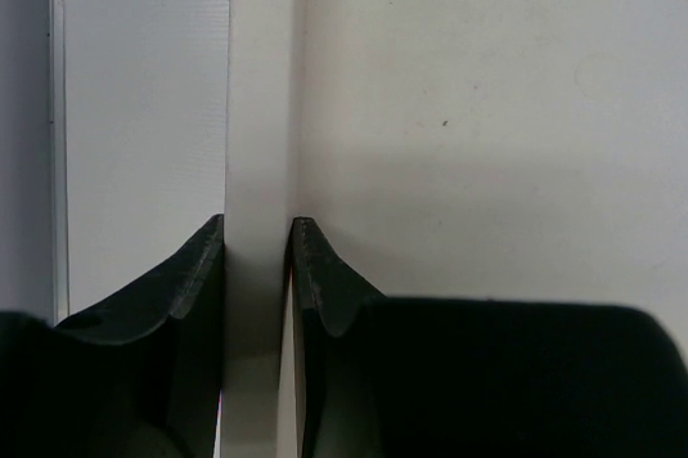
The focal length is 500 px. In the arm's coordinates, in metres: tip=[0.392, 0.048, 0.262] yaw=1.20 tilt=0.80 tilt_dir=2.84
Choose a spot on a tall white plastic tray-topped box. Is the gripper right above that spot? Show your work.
Tall white plastic tray-topped box: at (461, 71)
Going straight down, the gripper lands at: (258, 227)
Error right in the image ≈ 0.056 m
Error up in the image ≈ 0.046 m
Image right, in the arm's axes = (cos(yaw), sin(yaw)) = (cos(1.20), sin(1.20)) = (0.362, 0.932)
Image up, in the arm's axes = (-sin(yaw), cos(yaw)) = (-0.932, 0.362)
Move = error right × image right + error up × image up = 0.056 × (0.362, 0.932) + 0.046 × (-0.932, 0.362) = (-0.023, 0.069) m
New position = tip + move = (0.392, 0.048) + (-0.023, 0.069) = (0.369, 0.117) m
Length of the move = √((-0.023)² + 0.069²) = 0.073 m
Lined up (within 0.02 m)? 0.073 ≥ 0.02, so no
